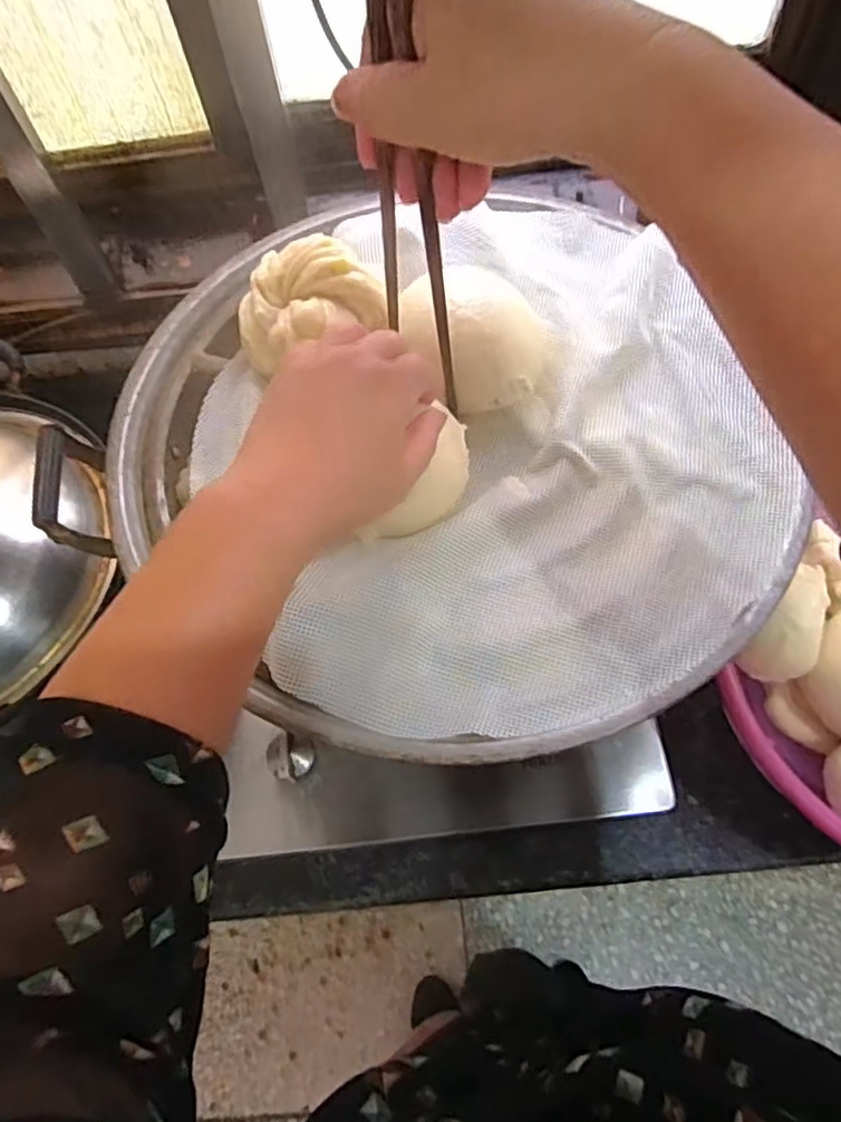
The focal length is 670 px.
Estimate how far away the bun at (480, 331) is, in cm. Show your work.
Edges: (425, 273), (523, 404)
Real size ≈ 9.6 cm
Size in pixels = √((523 − 425)² + (404 − 273)²) = 164 px
Depth = focal length × real size / size in pixels = 670 × 9.6 / 164 = 39.2 cm
